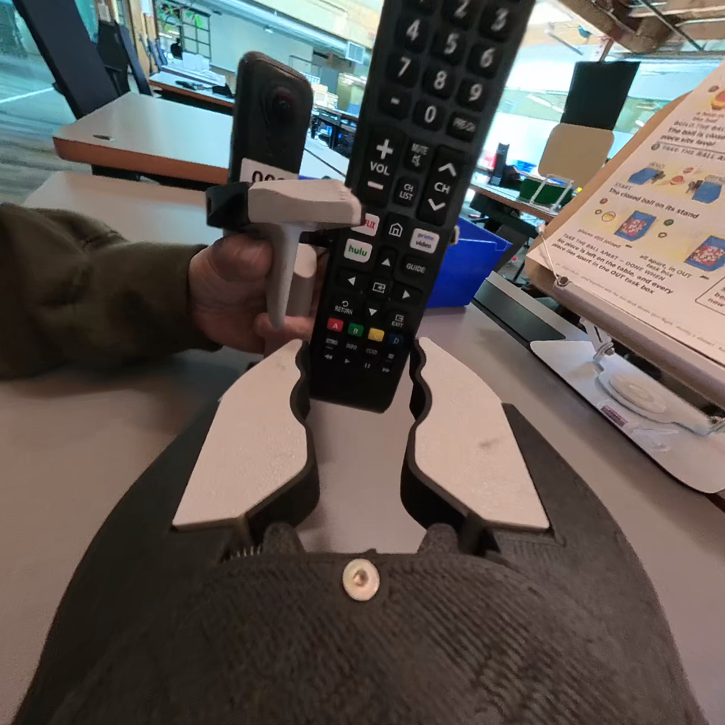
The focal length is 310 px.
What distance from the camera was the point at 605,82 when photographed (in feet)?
4.533

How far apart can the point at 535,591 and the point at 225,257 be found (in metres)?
0.166

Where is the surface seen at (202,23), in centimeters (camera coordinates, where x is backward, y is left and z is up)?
(-449.2, 230.0, 489.2)

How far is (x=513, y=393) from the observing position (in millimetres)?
335

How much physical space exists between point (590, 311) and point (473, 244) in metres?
0.152

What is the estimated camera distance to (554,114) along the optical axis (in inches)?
193.56

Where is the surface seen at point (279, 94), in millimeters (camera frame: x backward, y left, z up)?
(-187, 50, 161)

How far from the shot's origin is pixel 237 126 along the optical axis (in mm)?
189

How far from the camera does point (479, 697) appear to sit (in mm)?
39

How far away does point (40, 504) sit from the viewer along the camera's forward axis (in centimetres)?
15.6

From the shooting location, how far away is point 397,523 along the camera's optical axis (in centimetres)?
19.5

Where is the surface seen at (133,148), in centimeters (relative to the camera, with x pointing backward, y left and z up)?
(-56.5, 41.6, 38.7)

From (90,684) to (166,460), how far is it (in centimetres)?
4.0

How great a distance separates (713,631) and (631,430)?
0.174 meters

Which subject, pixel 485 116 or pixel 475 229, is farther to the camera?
pixel 475 229

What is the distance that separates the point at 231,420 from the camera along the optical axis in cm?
8.5

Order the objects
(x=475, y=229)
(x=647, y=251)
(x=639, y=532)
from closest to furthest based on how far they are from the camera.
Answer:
(x=639, y=532) < (x=647, y=251) < (x=475, y=229)

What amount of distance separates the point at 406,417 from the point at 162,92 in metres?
3.128

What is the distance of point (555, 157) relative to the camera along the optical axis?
1649 mm

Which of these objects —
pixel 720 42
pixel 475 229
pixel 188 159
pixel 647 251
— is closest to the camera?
pixel 647 251

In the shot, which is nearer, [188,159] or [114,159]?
[114,159]

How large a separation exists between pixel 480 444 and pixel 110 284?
230mm

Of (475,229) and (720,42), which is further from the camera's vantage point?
(720,42)
